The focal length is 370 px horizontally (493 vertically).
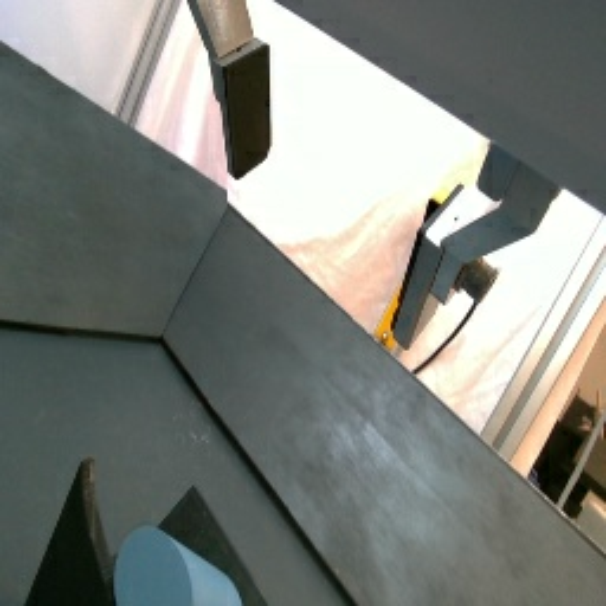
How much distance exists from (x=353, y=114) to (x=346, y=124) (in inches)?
0.64

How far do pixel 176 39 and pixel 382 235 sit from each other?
25.87 inches

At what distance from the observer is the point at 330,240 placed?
1.988ft

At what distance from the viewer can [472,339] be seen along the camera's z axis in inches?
20.46

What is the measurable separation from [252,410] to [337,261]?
253mm

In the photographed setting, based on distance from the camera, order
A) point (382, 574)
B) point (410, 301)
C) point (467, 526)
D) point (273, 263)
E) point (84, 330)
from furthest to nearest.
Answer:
1. point (273, 263)
2. point (84, 330)
3. point (467, 526)
4. point (382, 574)
5. point (410, 301)

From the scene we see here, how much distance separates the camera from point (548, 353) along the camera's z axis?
446 mm

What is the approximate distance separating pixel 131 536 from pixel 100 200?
0.344m

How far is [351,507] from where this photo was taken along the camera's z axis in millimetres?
376

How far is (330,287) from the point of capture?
60.3cm

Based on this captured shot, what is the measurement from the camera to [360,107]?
61.9 centimetres

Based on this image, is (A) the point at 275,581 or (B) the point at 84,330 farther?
(B) the point at 84,330

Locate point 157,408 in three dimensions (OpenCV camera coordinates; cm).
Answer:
(-14.5, 8.1, 38.6)

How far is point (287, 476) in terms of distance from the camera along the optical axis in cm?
39.0

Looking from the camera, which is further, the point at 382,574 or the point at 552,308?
the point at 552,308

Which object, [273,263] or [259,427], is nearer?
[259,427]

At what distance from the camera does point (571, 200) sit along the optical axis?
0.482 m

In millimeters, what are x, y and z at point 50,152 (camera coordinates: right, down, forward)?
(-254, -119, 380)

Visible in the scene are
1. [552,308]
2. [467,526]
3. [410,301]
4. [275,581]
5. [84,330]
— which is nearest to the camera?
[410,301]

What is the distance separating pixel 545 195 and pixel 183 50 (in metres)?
0.955

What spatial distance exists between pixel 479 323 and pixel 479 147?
0.190m

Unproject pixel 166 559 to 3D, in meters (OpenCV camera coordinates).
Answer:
(-0.056, 0.083, 0.159)

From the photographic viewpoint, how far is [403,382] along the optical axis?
456 millimetres
